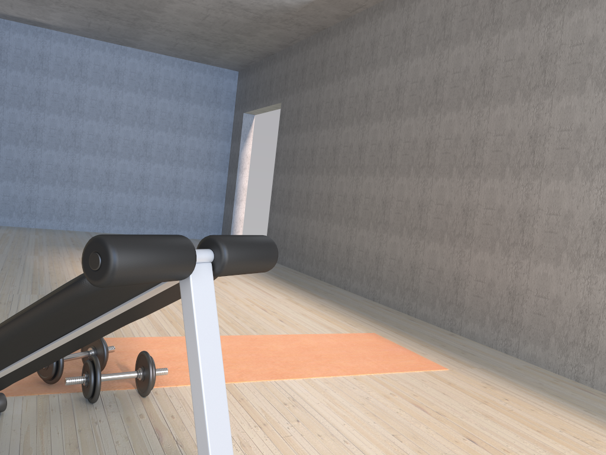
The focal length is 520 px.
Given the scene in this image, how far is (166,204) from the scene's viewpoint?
8.20 metres

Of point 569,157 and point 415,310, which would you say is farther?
point 415,310

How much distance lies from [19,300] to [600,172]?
355cm

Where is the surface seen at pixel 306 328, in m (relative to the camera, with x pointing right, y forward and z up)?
(0.03, 3.43, -0.66)

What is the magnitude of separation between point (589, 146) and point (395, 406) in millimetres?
1870

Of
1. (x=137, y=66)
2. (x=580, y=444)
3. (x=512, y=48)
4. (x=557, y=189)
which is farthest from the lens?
(x=137, y=66)

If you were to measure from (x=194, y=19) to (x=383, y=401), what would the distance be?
5.21 m

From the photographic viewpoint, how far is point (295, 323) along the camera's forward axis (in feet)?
11.6

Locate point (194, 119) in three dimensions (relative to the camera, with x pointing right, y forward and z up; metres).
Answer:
(-1.71, 8.27, 1.70)

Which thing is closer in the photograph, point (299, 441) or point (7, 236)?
point (299, 441)

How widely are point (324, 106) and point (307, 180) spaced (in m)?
0.85

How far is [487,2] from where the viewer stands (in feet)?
12.3

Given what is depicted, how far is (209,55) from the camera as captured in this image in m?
7.72

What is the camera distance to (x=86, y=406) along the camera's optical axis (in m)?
1.91

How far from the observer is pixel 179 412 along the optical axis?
195 cm

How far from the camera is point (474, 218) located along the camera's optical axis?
3.69 m

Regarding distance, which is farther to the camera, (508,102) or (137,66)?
(137,66)

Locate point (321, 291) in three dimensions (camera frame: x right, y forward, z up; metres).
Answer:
(0.17, 4.92, -0.60)

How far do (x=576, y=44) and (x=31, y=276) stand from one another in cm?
411

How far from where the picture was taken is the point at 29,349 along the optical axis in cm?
118

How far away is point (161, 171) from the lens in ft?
26.6

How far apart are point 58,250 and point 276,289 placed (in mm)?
2507

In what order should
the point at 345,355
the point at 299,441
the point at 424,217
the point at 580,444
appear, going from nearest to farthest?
the point at 299,441
the point at 580,444
the point at 345,355
the point at 424,217
